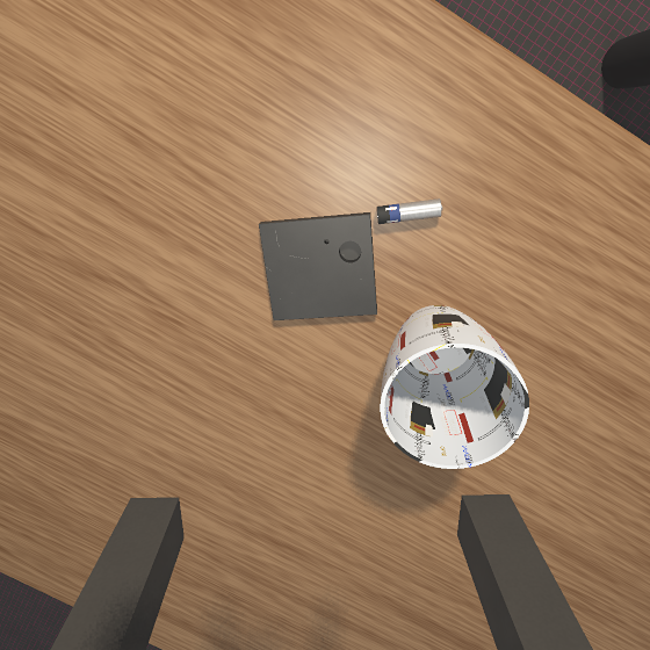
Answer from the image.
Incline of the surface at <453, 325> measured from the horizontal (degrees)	85
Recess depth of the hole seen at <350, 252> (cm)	0.8
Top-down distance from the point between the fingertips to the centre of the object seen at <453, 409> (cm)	10.3
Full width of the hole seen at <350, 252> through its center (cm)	1.8
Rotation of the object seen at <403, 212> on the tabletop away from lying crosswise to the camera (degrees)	8
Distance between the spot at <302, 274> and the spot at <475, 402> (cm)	17.7
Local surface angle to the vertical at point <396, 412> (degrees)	4
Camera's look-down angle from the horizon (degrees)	67
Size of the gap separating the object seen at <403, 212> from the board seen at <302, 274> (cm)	0.6
